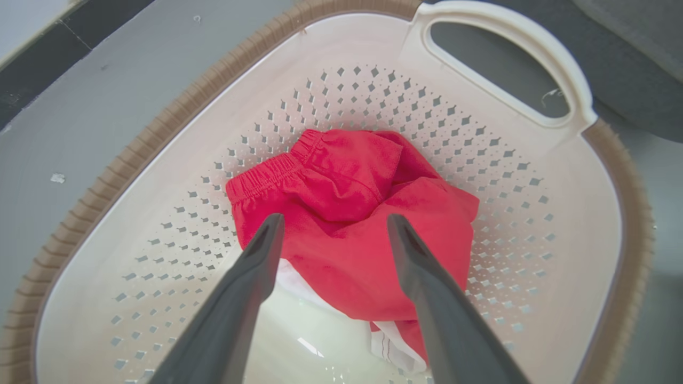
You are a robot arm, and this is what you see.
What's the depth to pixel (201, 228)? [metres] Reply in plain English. The camera sees pixel (201, 228) at a depth of 0.211 meters.
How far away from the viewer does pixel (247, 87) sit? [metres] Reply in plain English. The distance between the lens and pixel (247, 87) is 0.160 meters.
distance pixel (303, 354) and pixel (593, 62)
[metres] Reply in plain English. Straight-line distance, pixel (303, 354) to pixel (593, 62): 0.363 meters.
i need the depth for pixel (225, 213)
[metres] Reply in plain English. Looking through the camera, pixel (225, 213) is about 0.226 meters away.
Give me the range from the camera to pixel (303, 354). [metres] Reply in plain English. The picture puts pixel (303, 354) at a depth of 0.242 meters.
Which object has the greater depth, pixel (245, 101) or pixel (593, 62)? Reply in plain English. Comparing pixel (593, 62) and pixel (245, 101), the more distant object is pixel (593, 62).
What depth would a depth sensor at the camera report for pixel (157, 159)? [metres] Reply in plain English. The camera is separated from pixel (157, 159) by 0.142 meters.
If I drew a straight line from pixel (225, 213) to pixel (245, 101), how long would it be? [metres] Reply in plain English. Measured point to point, pixel (225, 213) and pixel (245, 101) are 0.106 meters apart.
